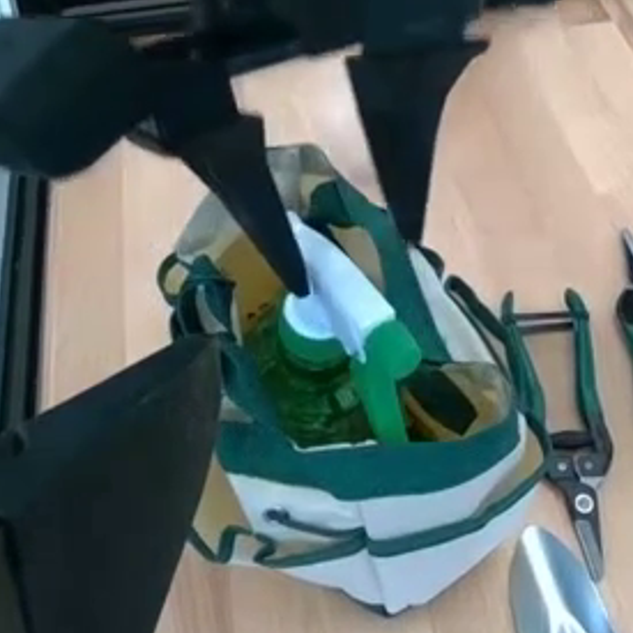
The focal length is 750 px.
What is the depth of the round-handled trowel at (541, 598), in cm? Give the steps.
Real span: about 4.5 cm
Edges: (509, 604), (598, 589)
Apparent span = sqrt((598 - 509)^2 + (604 - 589)^2) = 90 px
Depth = focal length * real span / apparent span = 750 * 4.5 / 90 = 37.5 cm
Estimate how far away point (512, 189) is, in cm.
53.8
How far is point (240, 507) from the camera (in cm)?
28.7
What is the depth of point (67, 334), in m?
0.459
